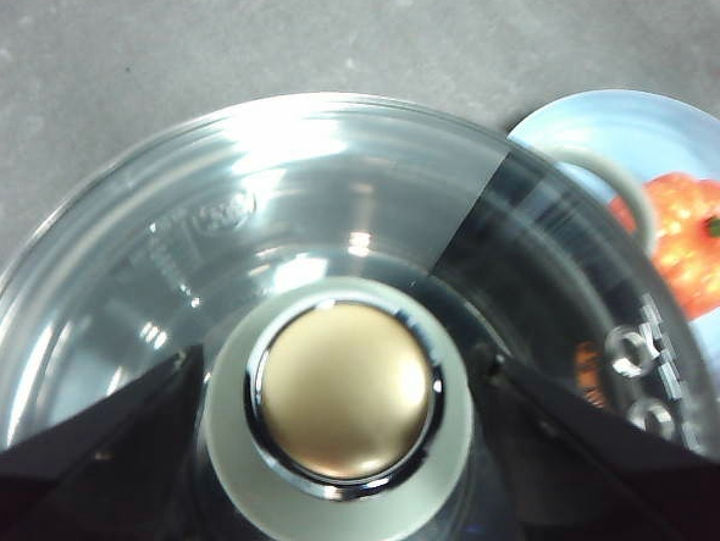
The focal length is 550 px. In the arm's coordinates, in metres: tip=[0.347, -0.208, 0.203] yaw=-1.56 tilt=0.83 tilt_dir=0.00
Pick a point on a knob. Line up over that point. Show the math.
Knob: at (342, 396)
Going straight down, the gripper lands at: (338, 360)
Error right in the image ≈ 0.001 m
Error up in the image ≈ -0.009 m
Image right, in the arm's axes = (cos(yaw), sin(yaw)) = (cos(-1.56), sin(-1.56)) = (0.011, -1.000)
Image up, in the arm's axes = (-sin(yaw), cos(yaw)) = (1.000, 0.011)
Move = error right × image right + error up × image up = 0.001 × (0.011, -1.000) + (-0.009) × (1.000, 0.011) = (-0.009, -0.001) m
Goal = tip + move = (0.347, -0.208) + (-0.009, -0.001) = (0.338, -0.209) m
Distance to move = √((-0.009)² + (-0.001)²) = 0.009 m
Lined up before moving (within 0.02 m)? 0.009 < 0.02, so yes
